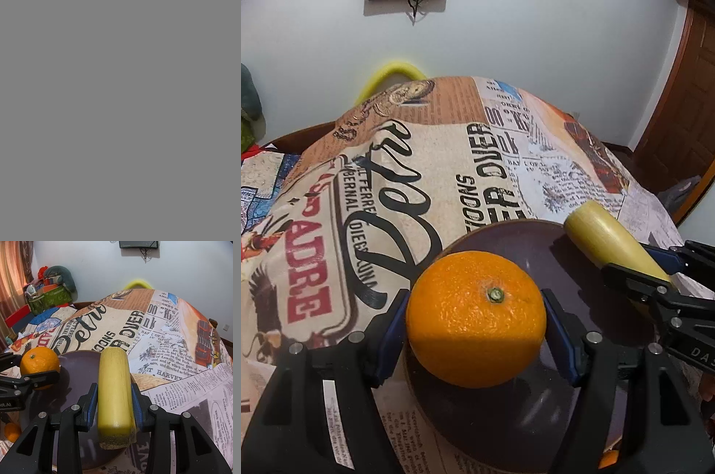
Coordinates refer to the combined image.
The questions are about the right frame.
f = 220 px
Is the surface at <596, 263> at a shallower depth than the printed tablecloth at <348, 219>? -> yes
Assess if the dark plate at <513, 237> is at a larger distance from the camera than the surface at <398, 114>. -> no
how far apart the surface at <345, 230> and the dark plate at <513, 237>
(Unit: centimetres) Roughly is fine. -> 15 cm
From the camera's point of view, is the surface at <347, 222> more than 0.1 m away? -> yes
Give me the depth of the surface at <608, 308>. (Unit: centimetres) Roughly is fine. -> 16 cm
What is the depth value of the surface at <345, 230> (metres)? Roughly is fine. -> 0.18 m
